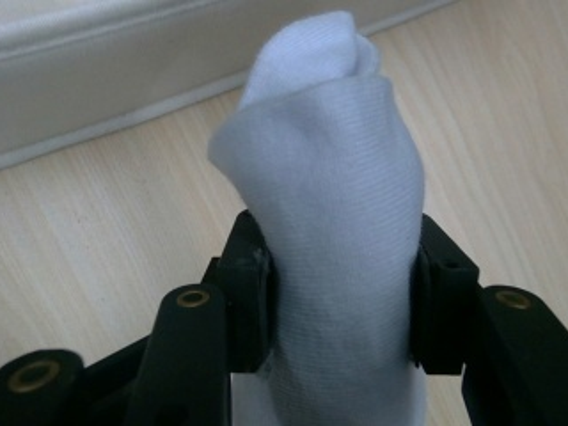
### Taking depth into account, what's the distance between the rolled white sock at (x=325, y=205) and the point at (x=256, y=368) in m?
0.038

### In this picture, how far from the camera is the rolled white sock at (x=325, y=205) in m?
0.077

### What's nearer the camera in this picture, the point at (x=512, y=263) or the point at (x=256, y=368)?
point at (x=256, y=368)

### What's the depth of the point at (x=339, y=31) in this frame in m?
0.082

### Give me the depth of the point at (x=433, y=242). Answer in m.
0.085

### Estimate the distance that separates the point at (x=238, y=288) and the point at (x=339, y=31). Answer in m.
0.058

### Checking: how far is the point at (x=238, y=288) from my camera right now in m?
0.077

